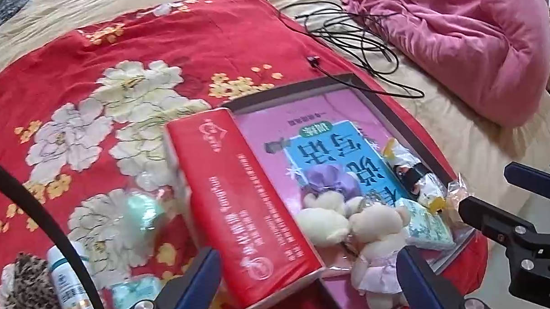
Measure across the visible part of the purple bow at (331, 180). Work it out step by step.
Actual size ≈ 6.0 cm
Edge pixels: (305, 177), (360, 185)
Size in the image = √((360 - 305)² + (185 - 177)²) = 56 px
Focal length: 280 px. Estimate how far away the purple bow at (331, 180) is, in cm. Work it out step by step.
Depth = focal length × actual size / size in the image = 280 × 6.0 / 56 = 30.0 cm
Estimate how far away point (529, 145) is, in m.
0.53
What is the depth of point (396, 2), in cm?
57.7
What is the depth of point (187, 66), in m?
0.41
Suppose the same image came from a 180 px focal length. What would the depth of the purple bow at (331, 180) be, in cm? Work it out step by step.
Depth = focal length × actual size / size in the image = 180 × 6.0 / 56 = 19.3 cm
